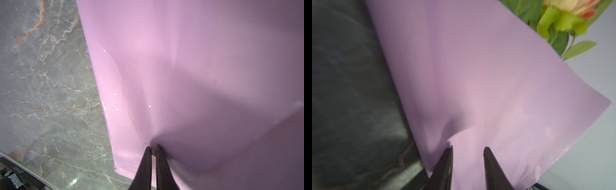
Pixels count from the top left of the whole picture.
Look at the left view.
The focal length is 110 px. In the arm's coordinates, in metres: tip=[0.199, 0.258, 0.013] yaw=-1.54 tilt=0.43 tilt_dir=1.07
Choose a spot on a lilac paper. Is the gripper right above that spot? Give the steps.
Lilac paper: at (164, 65)
Going straight down, the gripper lands at: (153, 150)
Gap right in the picture ≈ 0.010 m
Gap up in the picture ≈ 0.070 m
Picture right, in the arm's axes = (cos(yaw), sin(yaw)) = (cos(-1.54), sin(-1.54)) = (0.031, -1.000)
Picture up, in the arm's axes = (-sin(yaw), cos(yaw)) = (1.000, 0.031)
Move = gap right × picture right + gap up × picture up = 0.010 × (0.031, -1.000) + 0.070 × (1.000, 0.031) = (0.070, -0.008) m
Target = tip + move = (0.199, 0.258) + (0.070, -0.008) = (0.269, 0.250) m
Distance to move = √(0.070² + (-0.008)²) = 0.070 m
Lined up (within 0.02 m)? 0.070 ≥ 0.02, so no
